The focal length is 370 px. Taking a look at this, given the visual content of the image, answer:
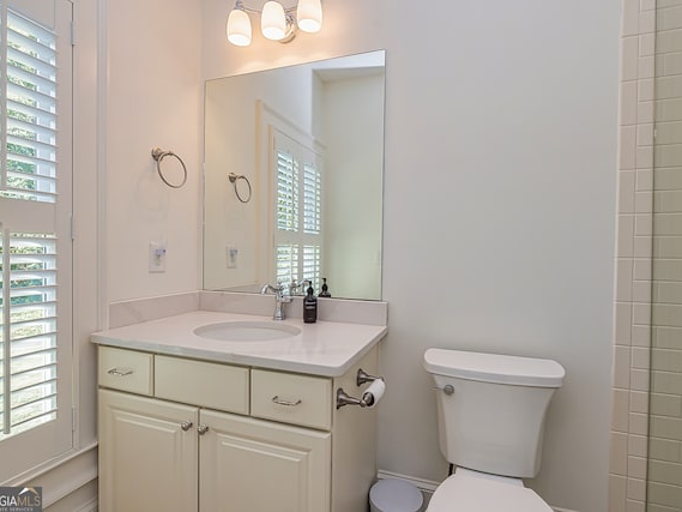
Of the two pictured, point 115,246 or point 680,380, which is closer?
point 680,380

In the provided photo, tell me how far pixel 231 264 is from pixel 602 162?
1679mm

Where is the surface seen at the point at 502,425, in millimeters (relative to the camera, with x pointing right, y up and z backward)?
(556, -579, -1249)

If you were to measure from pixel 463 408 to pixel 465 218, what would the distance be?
0.72m

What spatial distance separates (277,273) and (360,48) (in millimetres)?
1098

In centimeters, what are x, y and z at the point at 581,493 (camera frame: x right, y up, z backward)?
(91, -90, -137)

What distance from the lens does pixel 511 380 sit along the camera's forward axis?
1.22m

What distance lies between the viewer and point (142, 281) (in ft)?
5.38

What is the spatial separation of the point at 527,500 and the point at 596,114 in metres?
1.32

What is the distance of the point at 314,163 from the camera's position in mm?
1736

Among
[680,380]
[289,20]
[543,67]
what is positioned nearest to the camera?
[680,380]

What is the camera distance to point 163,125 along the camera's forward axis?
1.73m

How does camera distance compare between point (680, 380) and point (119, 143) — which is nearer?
point (680, 380)

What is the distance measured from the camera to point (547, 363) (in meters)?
1.31

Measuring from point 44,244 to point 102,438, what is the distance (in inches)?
29.3

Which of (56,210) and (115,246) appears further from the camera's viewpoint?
(115,246)

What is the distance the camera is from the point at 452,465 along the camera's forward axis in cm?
140

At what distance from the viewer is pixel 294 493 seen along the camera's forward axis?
1.11 m

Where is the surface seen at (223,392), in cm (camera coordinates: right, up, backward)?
(-38, -44, -121)

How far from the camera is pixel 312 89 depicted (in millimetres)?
1725

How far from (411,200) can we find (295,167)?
590 millimetres

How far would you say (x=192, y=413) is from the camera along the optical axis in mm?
1251

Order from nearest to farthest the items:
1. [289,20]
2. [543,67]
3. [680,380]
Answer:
1. [680,380]
2. [543,67]
3. [289,20]
